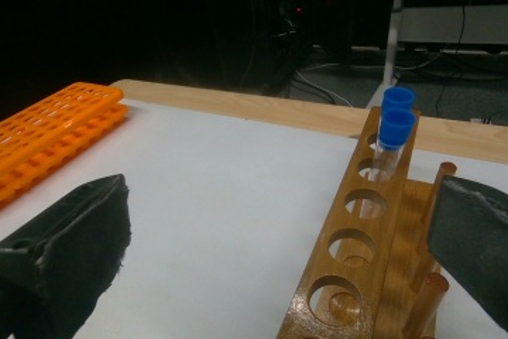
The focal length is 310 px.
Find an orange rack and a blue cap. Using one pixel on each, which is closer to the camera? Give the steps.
Orange rack: at (10, 156), depth ≈ 36.4 cm
Blue cap: at (397, 122), depth ≈ 16.2 cm
Comparison: 16.2 < 36.4
Closer: blue cap
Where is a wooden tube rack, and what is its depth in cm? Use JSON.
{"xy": [366, 266], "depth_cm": 14.3}
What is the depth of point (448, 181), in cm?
8.0
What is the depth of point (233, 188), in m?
0.322
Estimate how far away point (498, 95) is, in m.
1.418
